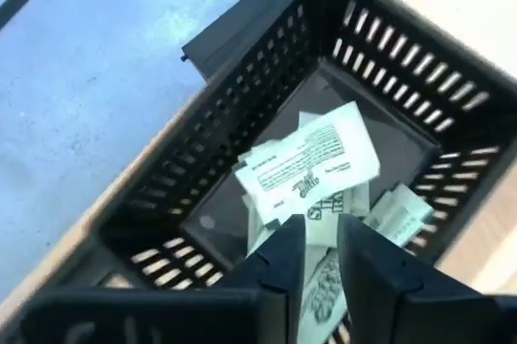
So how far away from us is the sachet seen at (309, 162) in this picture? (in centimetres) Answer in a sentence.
The sachet seen at (309, 162) appears at a camera distance of 14.3 centimetres.
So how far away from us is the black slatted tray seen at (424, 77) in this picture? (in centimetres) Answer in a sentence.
The black slatted tray seen at (424, 77) appears at a camera distance of 14.3 centimetres.
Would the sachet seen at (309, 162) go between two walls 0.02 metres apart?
No.
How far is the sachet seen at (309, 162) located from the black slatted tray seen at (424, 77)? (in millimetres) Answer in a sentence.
Between the sachet seen at (309, 162) and the black slatted tray seen at (424, 77), the distance is 67 millimetres.
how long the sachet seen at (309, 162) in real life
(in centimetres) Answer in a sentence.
Lengthwise, the sachet seen at (309, 162) comes in at around 6.2 centimetres.
